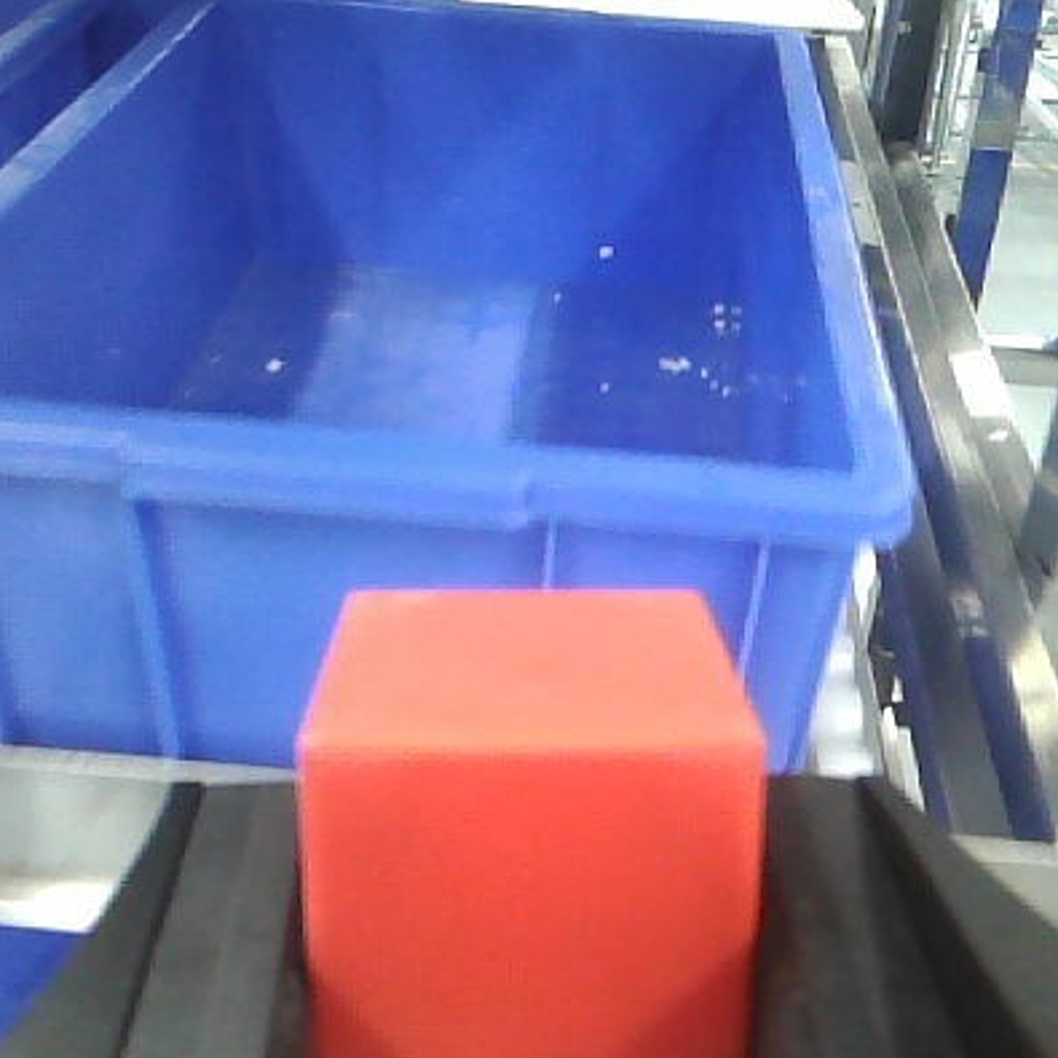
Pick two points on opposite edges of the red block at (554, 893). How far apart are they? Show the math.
True span ≈ 3.4 cm
Endpoints: (304, 893), (762, 893)
Apparent span = 762 − 304 = 458 px
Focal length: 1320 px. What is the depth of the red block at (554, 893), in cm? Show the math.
Depth = focal length × true span / apparent span = 1320 × 3.4 / 458 = 9.8 cm
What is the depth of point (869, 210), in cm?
97.8
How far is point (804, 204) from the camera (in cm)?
57.5
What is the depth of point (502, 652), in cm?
10.6
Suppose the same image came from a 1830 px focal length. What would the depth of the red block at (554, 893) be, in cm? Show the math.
Depth = focal length × true span / apparent span = 1830 × 3.4 / 458 = 13.6 cm
